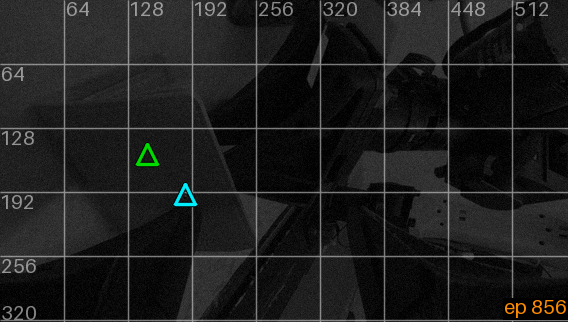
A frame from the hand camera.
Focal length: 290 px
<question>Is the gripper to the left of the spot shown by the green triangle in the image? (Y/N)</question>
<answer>N</answer>
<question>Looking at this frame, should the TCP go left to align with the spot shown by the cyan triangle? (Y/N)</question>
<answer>Y</answer>
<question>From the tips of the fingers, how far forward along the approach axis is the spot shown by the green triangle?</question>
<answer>around 0.3 in</answer>
